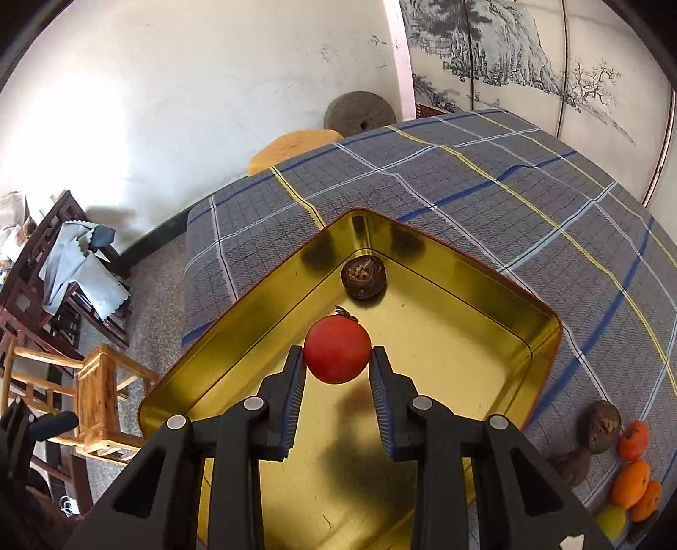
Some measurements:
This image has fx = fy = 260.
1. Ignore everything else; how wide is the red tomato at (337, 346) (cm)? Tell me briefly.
3.0 cm
